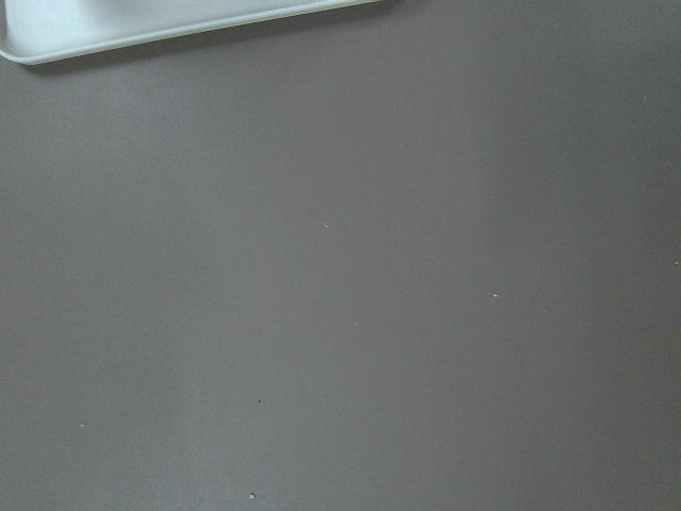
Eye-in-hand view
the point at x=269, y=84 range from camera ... 32.7 cm
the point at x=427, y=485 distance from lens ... 30.9 cm
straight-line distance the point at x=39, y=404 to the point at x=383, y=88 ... 31.5 cm
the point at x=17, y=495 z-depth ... 34.0 cm
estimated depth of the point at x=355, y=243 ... 31.8 cm
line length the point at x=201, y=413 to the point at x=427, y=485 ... 15.2 cm
